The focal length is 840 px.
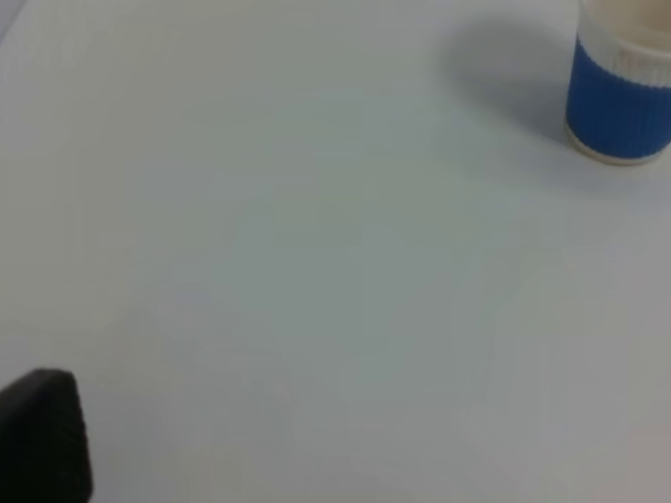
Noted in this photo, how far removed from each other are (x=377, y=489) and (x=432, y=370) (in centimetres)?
5.8

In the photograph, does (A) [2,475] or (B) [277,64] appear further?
(B) [277,64]

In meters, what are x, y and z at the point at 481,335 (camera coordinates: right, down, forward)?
(0.065, 0.037, 0.373)

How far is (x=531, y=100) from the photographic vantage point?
1.460 ft

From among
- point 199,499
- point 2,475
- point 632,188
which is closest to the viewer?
point 2,475

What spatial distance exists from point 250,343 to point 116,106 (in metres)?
0.166

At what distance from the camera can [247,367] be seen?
0.364 meters

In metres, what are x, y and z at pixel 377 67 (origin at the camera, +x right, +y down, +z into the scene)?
(0.023, -0.102, 0.463)

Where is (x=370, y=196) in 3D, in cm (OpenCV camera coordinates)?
(1.7, -2.7, 41.8)

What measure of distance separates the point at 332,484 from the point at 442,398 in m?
0.059

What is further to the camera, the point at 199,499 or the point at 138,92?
the point at 138,92

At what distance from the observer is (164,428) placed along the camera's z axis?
0.347 meters

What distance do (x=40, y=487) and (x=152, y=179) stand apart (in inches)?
12.82

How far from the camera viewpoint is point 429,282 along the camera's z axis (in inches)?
15.32

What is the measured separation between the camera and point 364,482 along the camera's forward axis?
33.4 centimetres

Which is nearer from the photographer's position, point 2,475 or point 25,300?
point 2,475

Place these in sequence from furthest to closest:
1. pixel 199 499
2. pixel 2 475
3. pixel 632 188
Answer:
pixel 632 188
pixel 199 499
pixel 2 475

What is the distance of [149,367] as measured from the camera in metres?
0.364

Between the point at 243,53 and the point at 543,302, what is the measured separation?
0.218m

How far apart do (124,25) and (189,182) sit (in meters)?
0.124

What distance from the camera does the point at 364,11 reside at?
0.484 metres

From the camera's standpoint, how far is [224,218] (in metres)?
0.412

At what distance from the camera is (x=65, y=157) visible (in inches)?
17.15
